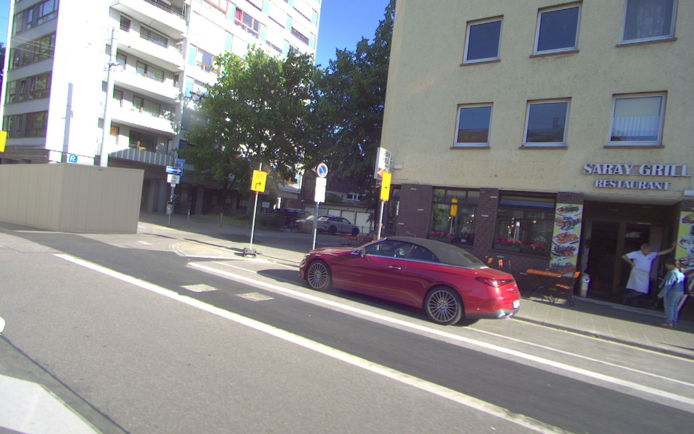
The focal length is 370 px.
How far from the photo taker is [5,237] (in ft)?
33.8

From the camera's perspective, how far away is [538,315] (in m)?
8.36

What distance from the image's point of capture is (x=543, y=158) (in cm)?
1103

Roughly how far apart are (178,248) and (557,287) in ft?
38.1

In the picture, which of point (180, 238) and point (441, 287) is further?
point (180, 238)

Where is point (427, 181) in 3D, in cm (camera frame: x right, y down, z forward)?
(281, -118, 1295)

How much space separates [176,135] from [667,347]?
34.7 meters

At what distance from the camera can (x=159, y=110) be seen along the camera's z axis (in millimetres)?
33435

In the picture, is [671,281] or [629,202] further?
[629,202]

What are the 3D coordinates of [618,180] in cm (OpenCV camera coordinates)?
(736, -95, 998)

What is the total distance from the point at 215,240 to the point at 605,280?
15835 millimetres

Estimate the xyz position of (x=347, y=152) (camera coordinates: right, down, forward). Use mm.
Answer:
(48, -3253, 19713)

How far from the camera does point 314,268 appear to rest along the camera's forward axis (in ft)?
27.0

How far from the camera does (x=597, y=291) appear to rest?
12.2 meters

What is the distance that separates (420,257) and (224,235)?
14.9 metres

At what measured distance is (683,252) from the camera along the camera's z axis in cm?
913

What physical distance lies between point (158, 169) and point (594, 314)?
3404cm

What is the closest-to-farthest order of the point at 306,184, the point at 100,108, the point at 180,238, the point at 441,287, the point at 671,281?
the point at 441,287, the point at 671,281, the point at 180,238, the point at 100,108, the point at 306,184

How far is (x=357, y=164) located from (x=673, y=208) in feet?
40.5

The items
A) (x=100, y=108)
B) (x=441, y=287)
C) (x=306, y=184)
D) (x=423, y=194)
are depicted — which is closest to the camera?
(x=441, y=287)

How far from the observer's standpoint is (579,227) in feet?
34.2

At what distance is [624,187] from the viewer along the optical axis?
987cm

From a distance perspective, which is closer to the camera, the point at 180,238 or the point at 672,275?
the point at 672,275
